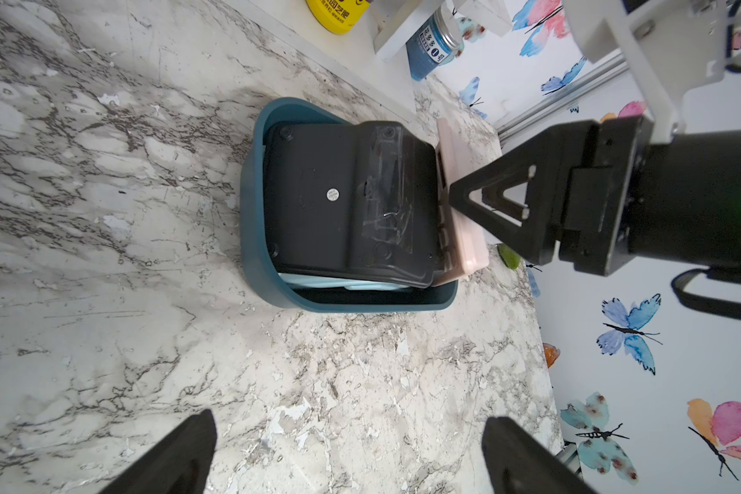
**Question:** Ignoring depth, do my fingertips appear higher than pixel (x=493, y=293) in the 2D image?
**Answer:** No.

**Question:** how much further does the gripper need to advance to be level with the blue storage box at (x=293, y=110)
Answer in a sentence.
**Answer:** The blue storage box lies ahead of the gripper tips, along the gripper axis, by 20.1 cm.

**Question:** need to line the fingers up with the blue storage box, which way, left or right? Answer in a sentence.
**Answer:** Aligning the TCP with the blue storage box requires a shift to the left.

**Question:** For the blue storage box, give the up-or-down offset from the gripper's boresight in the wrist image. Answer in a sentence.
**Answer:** The gripper's vertical error to the blue storage box, expressed in its own frame, is 8.6 cm up.

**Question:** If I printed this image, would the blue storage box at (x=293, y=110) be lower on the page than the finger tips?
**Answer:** No.

